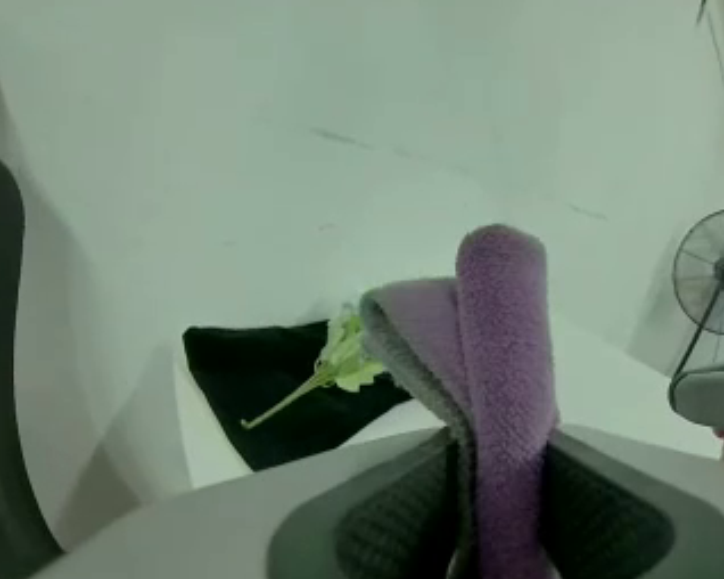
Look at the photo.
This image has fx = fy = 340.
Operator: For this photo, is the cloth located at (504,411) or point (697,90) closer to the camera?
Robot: cloth located at (504,411)
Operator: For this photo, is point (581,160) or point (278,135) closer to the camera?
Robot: point (278,135)
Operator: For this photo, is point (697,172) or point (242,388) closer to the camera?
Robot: point (242,388)
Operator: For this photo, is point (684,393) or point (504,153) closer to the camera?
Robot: point (684,393)
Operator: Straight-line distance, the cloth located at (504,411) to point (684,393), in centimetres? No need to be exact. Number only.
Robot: 12
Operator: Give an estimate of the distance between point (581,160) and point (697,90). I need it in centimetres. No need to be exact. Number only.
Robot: 102
